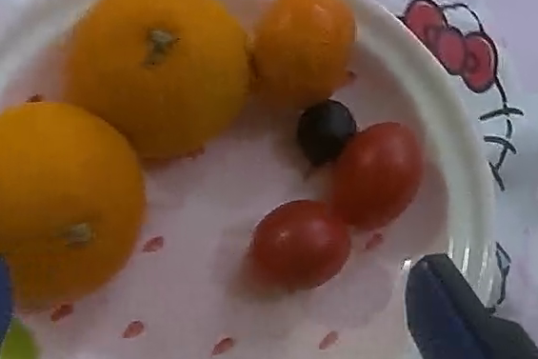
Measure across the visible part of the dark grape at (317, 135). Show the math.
Physical size ≈ 2.3 cm
Opposite edges: (298, 145), (353, 118)
Size in the image = √((353 - 298)² + (145 - 118)²) = 61 px
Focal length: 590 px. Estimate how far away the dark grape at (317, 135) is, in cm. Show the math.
Depth = focal length · physical size / size in the image = 590 · 2.3 / 61 = 22.2 cm
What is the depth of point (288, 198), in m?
0.215
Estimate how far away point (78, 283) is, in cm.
16.2
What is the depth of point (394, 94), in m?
0.219
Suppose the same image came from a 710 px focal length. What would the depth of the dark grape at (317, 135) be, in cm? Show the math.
Depth = focal length · physical size / size in the image = 710 · 2.3 / 61 = 26.8 cm
